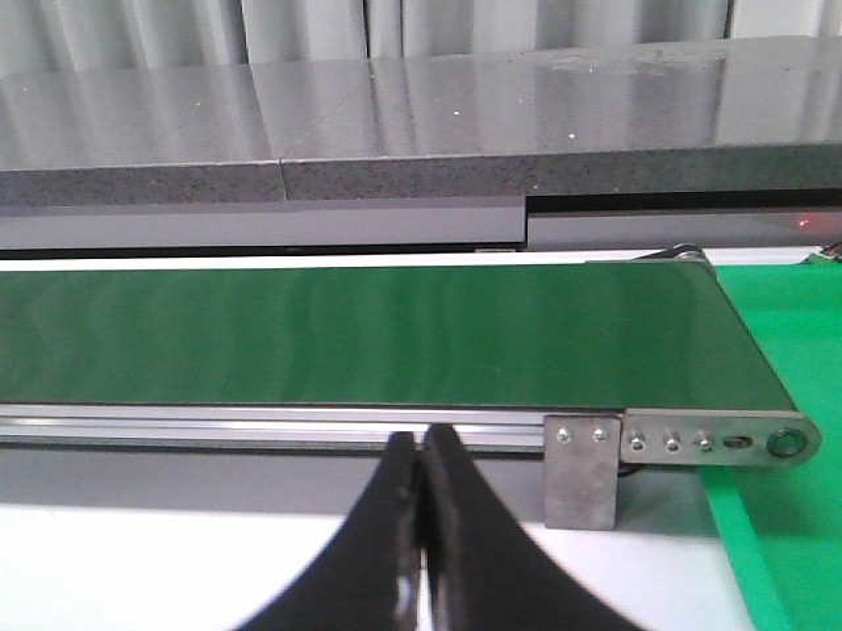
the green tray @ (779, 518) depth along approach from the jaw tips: 16.3 cm.
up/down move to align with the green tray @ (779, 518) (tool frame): 13.9 cm down.
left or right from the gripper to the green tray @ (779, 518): Right.
